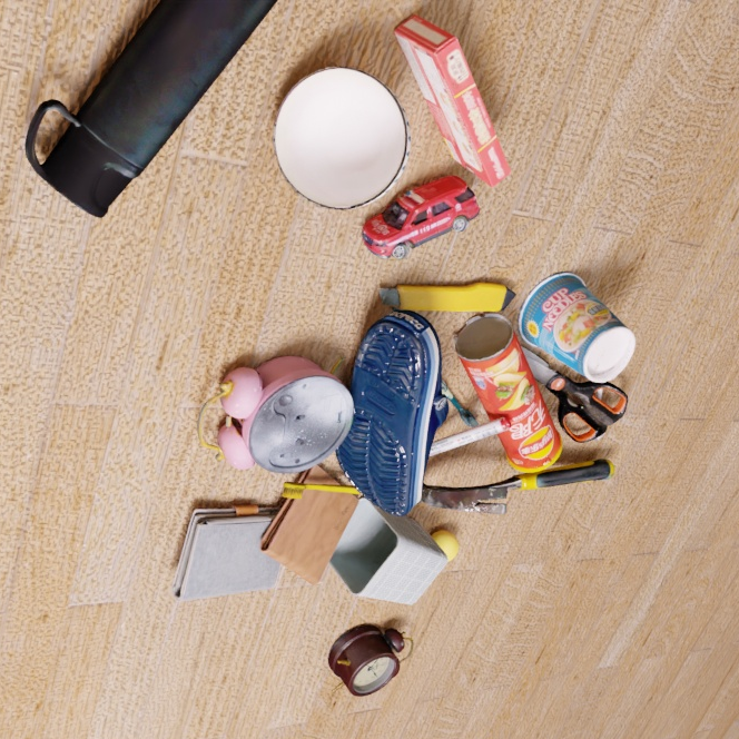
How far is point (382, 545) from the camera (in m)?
1.172
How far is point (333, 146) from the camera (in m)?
0.850
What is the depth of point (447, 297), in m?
1.079
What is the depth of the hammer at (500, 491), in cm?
126.7
